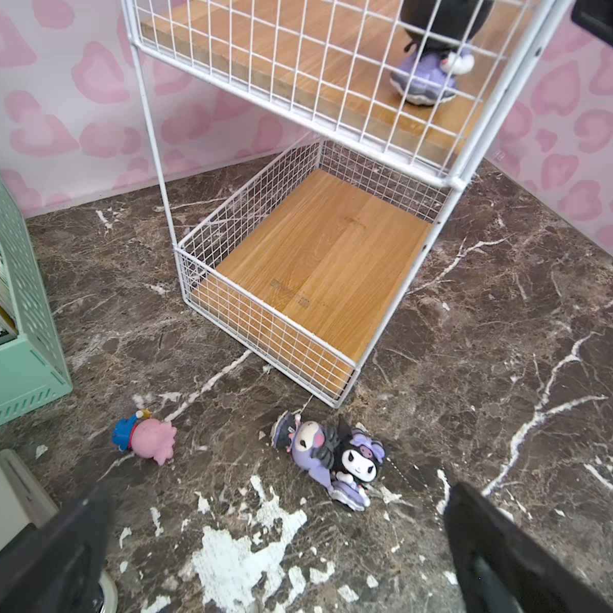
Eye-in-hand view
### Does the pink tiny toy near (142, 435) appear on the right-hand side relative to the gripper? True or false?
False.

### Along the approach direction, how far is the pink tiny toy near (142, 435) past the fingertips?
5.7 inches.

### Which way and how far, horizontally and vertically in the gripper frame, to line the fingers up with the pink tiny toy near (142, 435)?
4.4 inches to the left, 5.1 inches down.

